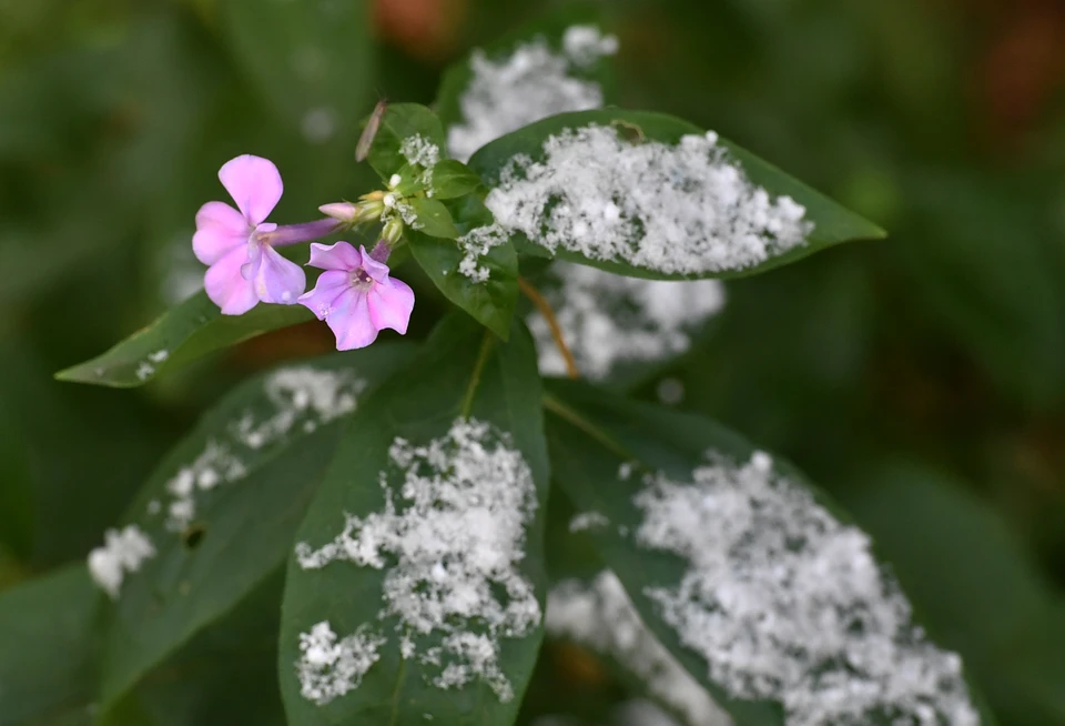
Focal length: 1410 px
what is distance between the pink flower at 245,241 and the thin twig at 551,325
Use a full sentence.
Between the pink flower at 245,241 and the thin twig at 551,325, the distance is 2.7 inches.

Please tell me the depth of the green leaf at 669,213 as seen from the camera. Use a full sentence.
The depth of the green leaf at 669,213 is 9.2 inches.

How far into the scene is the phlox flower cluster at 283,279, counting from the camera? Use a full sentence.
Looking through the camera, the phlox flower cluster at 283,279 is about 8.5 inches away.

At what distance from the camera does the spot at 307,49 appear? Use a full sentence.
The estimated depth of the spot at 307,49 from the camera is 13.8 inches.

